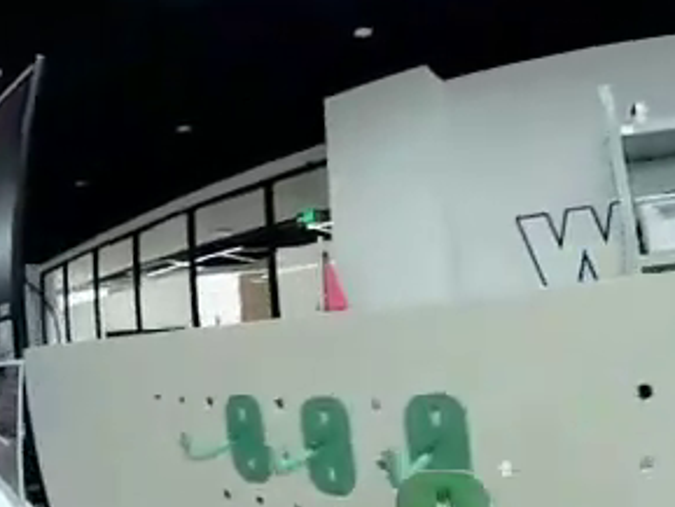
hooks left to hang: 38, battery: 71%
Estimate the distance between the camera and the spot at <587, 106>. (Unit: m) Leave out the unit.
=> 2.41
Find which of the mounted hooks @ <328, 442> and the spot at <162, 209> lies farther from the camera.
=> spot at <162, 209>
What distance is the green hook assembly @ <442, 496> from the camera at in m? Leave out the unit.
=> 0.12
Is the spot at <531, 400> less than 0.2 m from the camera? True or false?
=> True
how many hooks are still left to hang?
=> 38 hooks
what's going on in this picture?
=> a pale board with green hooks stands in a room with a dark ceiling, with black-framed windows and a white wall with a letter w on it behind.
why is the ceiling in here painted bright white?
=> it isn't white, the ceiling looks black.
